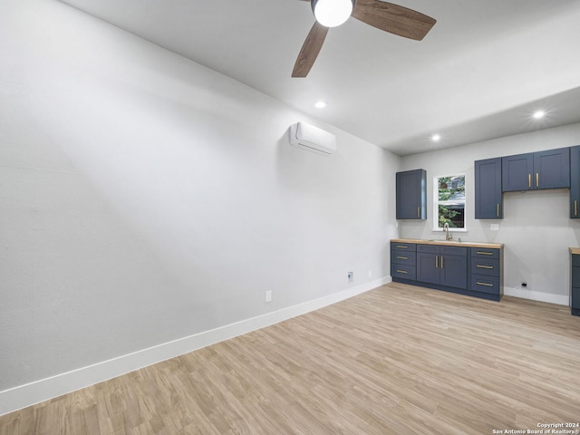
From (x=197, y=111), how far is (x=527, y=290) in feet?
18.4

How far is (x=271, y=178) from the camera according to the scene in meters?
3.00

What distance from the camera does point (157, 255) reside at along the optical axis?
7.02ft

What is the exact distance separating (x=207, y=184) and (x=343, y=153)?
97.5 inches

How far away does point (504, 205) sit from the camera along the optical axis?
4227 mm

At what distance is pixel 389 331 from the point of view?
9.02ft

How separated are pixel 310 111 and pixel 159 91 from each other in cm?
194

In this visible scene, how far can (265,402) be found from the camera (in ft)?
5.44

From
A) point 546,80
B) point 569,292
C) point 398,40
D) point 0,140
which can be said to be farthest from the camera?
point 569,292

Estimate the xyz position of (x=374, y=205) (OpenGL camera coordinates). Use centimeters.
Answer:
(168, 24, -475)

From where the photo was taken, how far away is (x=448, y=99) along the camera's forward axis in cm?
298

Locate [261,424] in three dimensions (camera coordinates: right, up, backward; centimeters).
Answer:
(-18, -128, -148)

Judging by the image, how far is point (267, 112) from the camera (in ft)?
9.75

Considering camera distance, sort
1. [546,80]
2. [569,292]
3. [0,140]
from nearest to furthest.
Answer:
[0,140] < [546,80] < [569,292]

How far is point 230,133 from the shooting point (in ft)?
8.65

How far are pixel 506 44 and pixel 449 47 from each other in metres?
0.46

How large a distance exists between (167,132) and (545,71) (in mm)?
3753

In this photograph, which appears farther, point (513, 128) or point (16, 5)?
point (513, 128)

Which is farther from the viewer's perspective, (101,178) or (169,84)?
(169,84)

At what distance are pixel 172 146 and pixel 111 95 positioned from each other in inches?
22.2

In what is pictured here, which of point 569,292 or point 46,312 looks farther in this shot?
point 569,292

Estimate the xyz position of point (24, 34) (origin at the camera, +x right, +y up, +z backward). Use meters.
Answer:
(-1.80, 1.24, -1.63)

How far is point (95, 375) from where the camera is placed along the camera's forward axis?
183cm
